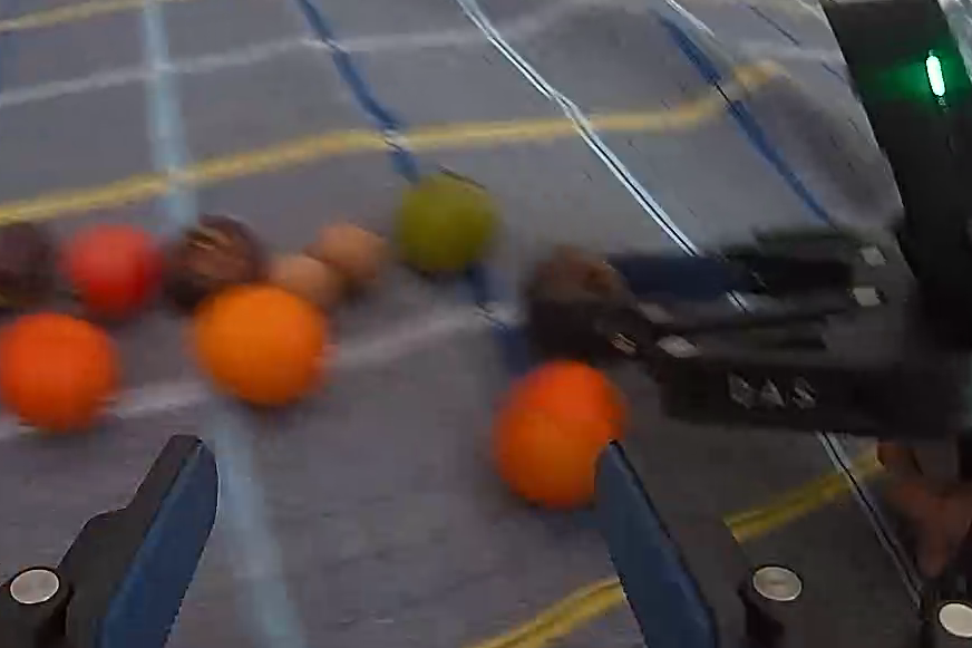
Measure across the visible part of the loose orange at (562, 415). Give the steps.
Physical size ≈ 4.1 cm
Opposite edges: (522, 499), (587, 366)
Size in the image = sqrt((587 - 522)^2 + (499 - 366)^2) = 148 px
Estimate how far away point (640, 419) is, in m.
0.211
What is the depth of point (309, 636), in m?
0.156
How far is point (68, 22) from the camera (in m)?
0.391
